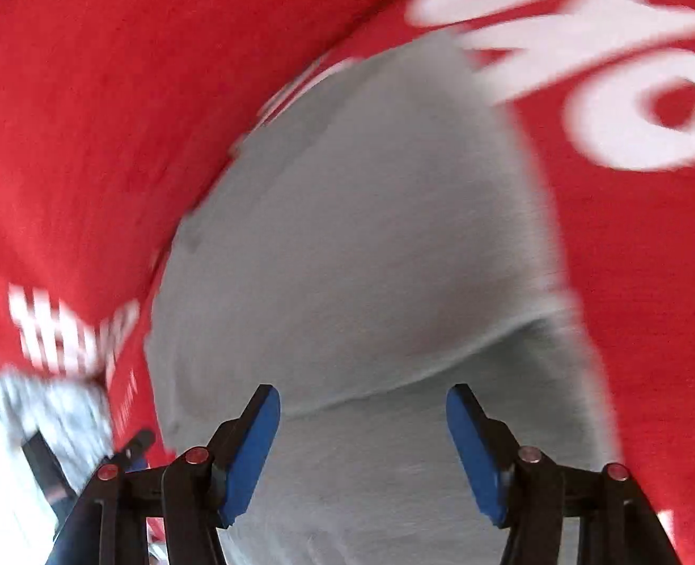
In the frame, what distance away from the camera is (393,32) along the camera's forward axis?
0.171 m

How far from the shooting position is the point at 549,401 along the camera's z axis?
0.320 ft

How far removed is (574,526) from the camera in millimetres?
82

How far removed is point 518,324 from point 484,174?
6.1 centimetres

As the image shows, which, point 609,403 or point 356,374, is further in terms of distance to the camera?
point 356,374

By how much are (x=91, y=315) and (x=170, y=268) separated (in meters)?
0.213

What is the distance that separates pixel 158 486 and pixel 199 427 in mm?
218

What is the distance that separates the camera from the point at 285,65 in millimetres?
217

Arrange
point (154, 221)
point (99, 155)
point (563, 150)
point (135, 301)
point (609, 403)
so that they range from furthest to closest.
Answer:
point (135, 301), point (154, 221), point (99, 155), point (563, 150), point (609, 403)

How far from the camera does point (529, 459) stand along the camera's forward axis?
0.201 feet

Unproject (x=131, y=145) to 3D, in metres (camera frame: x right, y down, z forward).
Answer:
(-0.176, -0.114, 0.208)

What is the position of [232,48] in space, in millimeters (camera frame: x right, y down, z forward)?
(-81, -163, 175)

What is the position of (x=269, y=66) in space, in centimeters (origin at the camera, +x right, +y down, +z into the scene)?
(-6.2, -16.7, 20.9)

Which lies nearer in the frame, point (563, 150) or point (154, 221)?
point (563, 150)

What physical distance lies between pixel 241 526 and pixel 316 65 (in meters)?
0.394

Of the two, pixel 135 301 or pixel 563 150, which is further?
pixel 135 301

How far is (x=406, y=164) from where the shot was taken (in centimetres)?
14.3

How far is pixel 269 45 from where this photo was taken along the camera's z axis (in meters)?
0.188

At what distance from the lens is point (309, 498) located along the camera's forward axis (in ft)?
0.555

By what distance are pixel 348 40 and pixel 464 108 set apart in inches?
5.35

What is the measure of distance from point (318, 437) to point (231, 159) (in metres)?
0.254

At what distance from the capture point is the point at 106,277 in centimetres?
33.7

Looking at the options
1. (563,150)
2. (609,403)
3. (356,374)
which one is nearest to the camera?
(609,403)
